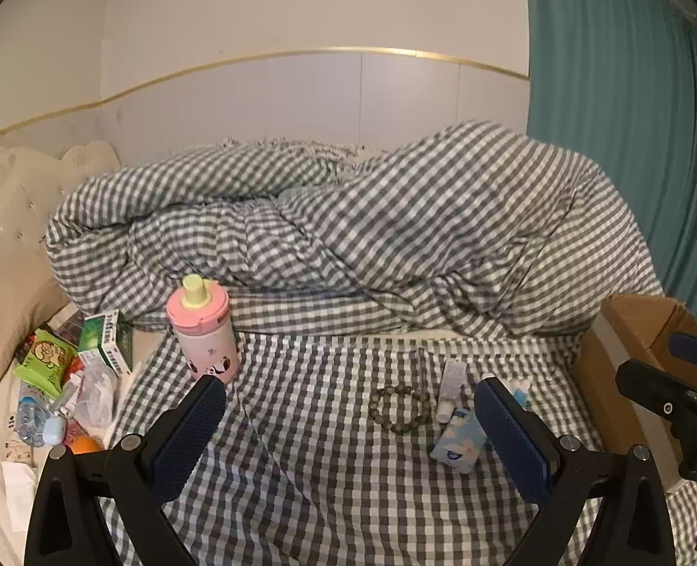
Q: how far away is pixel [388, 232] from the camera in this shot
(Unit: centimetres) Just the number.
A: 39.7
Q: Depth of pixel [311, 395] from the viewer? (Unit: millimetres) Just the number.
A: 378
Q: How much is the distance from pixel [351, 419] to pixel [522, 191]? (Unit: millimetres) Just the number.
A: 401
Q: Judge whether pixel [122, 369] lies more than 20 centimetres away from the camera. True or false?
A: True
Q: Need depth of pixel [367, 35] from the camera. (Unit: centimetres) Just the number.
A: 88.8
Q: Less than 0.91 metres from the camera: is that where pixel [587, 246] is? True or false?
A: True
